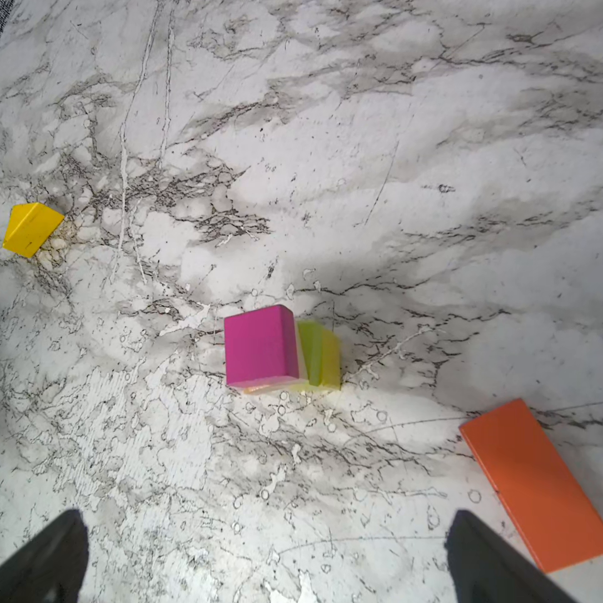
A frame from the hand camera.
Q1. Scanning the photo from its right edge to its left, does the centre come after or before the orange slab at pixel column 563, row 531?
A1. after

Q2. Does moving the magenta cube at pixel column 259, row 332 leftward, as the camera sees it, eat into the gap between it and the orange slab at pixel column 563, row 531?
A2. no

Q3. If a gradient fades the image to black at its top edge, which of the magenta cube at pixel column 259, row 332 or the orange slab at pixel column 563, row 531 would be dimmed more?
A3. the magenta cube

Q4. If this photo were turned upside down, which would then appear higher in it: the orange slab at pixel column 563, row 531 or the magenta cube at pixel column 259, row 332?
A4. the orange slab

